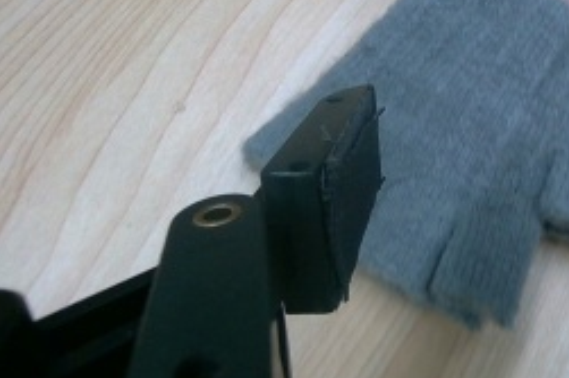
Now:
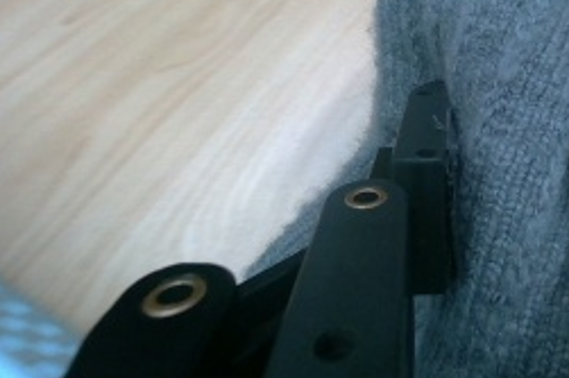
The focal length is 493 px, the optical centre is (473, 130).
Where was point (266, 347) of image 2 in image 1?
on the gripper
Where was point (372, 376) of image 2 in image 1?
on the gripper
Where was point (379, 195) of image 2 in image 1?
on the gripper
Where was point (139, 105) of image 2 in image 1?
out of view
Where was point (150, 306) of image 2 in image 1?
on the gripper
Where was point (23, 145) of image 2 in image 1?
out of view
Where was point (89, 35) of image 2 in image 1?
out of view
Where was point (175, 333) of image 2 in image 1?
on the gripper
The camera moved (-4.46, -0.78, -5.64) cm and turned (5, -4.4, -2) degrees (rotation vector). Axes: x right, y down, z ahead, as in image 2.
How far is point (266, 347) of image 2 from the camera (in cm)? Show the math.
Same point in image 1: it moves with the camera, so can't triangulate
Depth ≈ 6.5 cm
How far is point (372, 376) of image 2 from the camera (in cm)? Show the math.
Same point in image 1: it moves with the camera, so can't triangulate
Depth ≈ 4.8 cm
